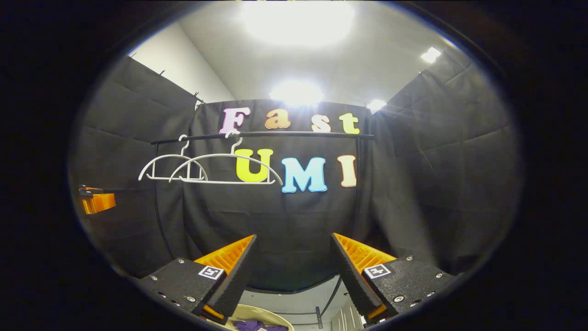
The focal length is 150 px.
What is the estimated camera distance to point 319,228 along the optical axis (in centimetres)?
106.7

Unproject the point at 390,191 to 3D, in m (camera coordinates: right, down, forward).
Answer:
(0.672, 0.181, 0.867)

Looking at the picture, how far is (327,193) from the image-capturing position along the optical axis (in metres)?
1.12

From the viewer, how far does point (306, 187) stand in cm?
112.6

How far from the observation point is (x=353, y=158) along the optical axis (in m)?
1.18

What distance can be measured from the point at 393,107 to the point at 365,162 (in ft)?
1.93

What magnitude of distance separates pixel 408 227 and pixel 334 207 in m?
0.61

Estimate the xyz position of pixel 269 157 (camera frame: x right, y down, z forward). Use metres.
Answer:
(-0.197, -0.103, 1.157)

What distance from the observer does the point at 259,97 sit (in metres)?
2.95

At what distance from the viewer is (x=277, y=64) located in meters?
1.88

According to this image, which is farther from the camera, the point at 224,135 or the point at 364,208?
the point at 364,208

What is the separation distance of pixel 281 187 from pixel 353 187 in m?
0.59

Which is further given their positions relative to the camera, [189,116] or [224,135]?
[189,116]

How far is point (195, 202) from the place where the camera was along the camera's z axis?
1.00 meters

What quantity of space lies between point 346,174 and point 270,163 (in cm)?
61.8

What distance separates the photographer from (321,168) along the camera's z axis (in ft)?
3.81

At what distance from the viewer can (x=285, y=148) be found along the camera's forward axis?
1.18 metres

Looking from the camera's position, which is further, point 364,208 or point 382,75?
point 382,75

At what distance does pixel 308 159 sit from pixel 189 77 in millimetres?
2399

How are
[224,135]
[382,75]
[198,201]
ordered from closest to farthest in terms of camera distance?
1. [224,135]
2. [198,201]
3. [382,75]

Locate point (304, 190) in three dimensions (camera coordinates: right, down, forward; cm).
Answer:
(7.5, 19.0, 111.9)

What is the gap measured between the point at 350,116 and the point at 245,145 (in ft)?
3.37

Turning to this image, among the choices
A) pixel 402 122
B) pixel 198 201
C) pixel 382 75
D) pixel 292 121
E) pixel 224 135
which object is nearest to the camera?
pixel 224 135
